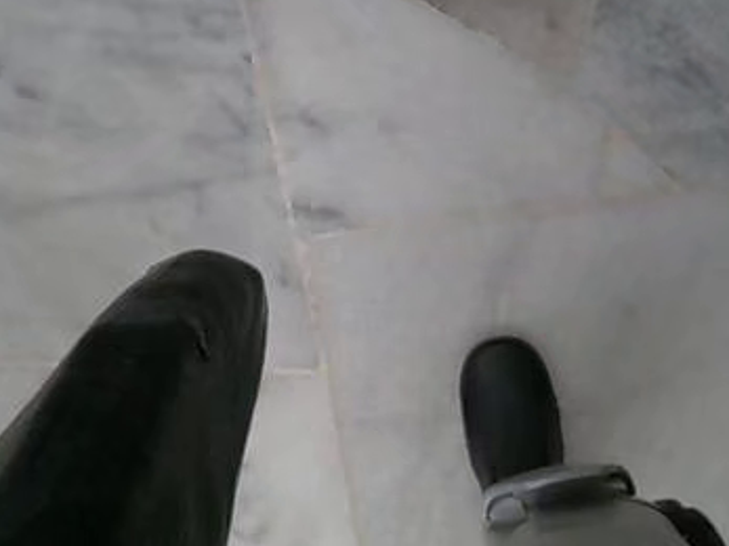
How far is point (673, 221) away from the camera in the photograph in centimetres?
61.8

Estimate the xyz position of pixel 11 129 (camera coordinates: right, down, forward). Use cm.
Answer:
(-27.1, -11.2, 68.5)

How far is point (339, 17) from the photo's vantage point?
0.64 m

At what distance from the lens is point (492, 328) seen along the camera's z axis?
641 millimetres

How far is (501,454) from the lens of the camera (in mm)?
603

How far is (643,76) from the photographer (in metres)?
0.61

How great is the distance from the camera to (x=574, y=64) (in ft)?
2.03

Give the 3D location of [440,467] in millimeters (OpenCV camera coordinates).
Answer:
(58, 147, 653)

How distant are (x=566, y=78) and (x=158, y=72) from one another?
0.31 meters

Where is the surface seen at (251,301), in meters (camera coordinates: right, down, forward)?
(-0.015, 0.004, 0.115)

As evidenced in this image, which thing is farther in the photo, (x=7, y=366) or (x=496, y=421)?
(x=7, y=366)

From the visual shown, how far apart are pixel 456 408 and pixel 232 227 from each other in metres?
0.22

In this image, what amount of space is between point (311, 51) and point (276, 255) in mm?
157

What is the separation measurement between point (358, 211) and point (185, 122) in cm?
14.8

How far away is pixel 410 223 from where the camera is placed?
25.34 inches

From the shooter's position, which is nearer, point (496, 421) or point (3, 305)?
point (496, 421)

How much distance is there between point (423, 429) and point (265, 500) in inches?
5.25

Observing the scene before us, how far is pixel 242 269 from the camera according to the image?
0.12 metres

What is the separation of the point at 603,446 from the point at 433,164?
247mm

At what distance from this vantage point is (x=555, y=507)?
33.5 cm
